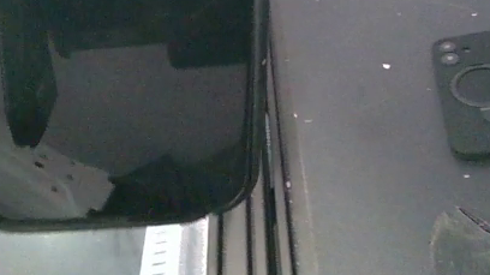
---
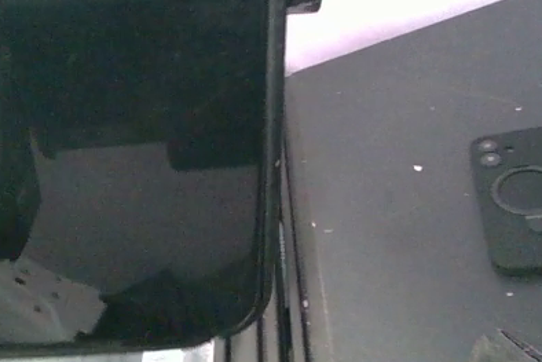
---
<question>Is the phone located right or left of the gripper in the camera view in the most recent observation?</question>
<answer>right</answer>
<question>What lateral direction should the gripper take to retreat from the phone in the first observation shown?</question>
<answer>left</answer>
